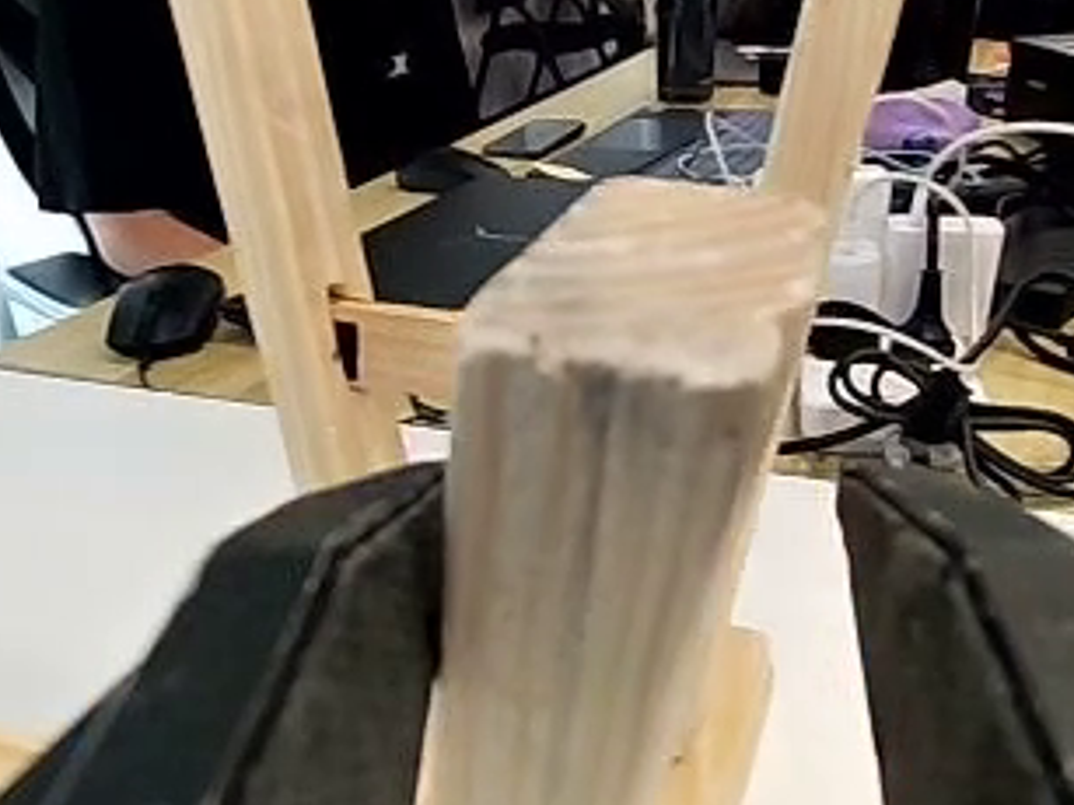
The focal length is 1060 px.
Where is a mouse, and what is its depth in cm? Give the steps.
Location: (169, 309)
Edges: (115, 303), (215, 323)
Span in the image = sqrt((215 - 115)^2 + (323 - 303)^2) = 102 px
Physical span ≈ 6.0 cm
Distance = focal length * physical span / span in the image = 1060 * 6.0 / 102 = 62.4 cm
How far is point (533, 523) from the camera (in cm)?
8.7
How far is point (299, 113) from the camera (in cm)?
23.0
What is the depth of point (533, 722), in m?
0.10
